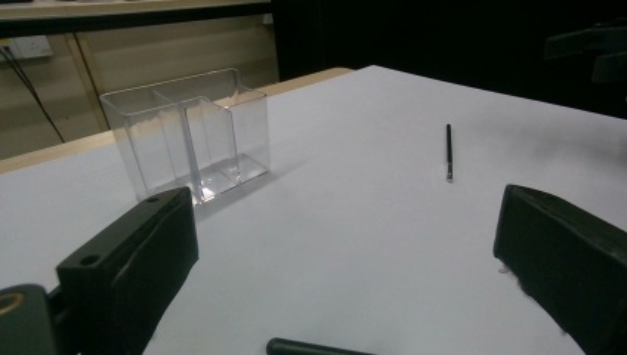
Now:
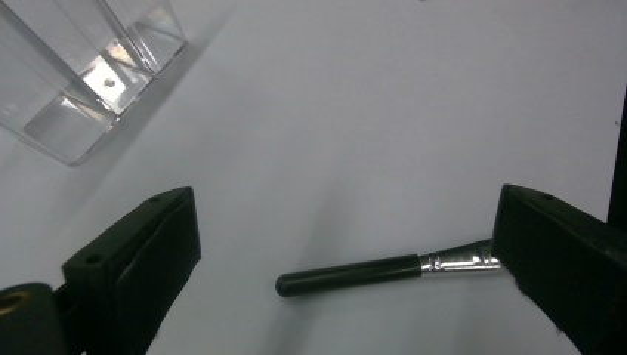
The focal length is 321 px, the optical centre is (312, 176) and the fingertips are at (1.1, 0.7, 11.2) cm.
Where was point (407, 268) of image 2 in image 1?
out of view
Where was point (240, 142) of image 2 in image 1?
[281, 238]
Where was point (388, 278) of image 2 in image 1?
out of view
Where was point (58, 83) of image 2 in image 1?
[179, 173]
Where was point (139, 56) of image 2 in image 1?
[234, 172]
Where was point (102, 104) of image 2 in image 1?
[199, 192]
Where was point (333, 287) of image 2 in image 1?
out of view
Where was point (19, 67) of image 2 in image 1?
[167, 156]
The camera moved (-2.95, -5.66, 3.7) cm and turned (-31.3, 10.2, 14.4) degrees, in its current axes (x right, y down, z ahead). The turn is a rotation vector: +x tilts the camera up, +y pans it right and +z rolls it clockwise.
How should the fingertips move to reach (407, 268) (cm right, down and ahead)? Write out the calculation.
Same point in image 1: out of view, so can't triangulate
Depth: about 16.2 cm
Right of the camera = (x - centre x) * depth / focal length = (407 - 312) * 16.2 / 321 = 4.8 cm
Down from the camera = (y - centre y) * depth / focal length = (268 - 176) * 16.2 / 321 = 4.6 cm
From the fingertips = (right, down, depth) - fingertips = (4.8, 4.6, 16.2) - (1.1, 0.7, 11.2) = (3.7, 3.9, 5.0) cm
Is that point where the fingertips would close? no
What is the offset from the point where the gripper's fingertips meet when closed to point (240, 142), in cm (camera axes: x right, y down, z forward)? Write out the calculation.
Same point in image 1: (281, 238)
Lens distortion: small
Corrected for the turn = (281, 238) rotated by (31.3, -10.2, -14.4) degrees = (213, 72)
Disparity in y = 72 - 142 = -70 px
Pixels from centre = 72 - 176 = -104 px
Depth = (focal length * move down - pixels from centre * move ahead) / disparity = (321 * (-5.66) - (-104) * 3.7) / (-70) = (-1816.86 - (-384.8)) / (-70) = -1432.06 / (-70) = 20.5 cm
Right of the camera = (x - centre x) * depth / focal length = (240 - 312) * 20.5 / 321 = -4.6 cm
Down from the camera = (y - centre y) * depth / focal length = (142 - 176) * 20.5 / 321 = -2.2 cm
From the fingertips = (right, down, depth) - fingertips = (-4.6, -2.2, 20.5) - (1.1, 0.7, 11.2) = (-5.7, -2.9, 9.3) cm
Is that point where the fingertips would close? no
